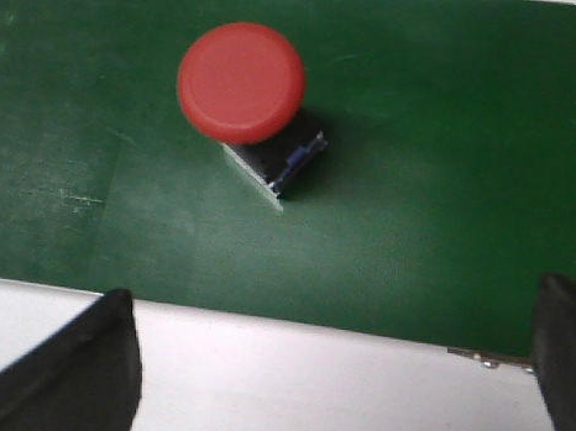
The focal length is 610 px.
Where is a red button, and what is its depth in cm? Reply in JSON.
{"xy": [241, 82], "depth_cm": 17.7}
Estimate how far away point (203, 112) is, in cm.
17.6
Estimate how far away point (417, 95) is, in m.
0.26
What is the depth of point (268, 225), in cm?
24.4
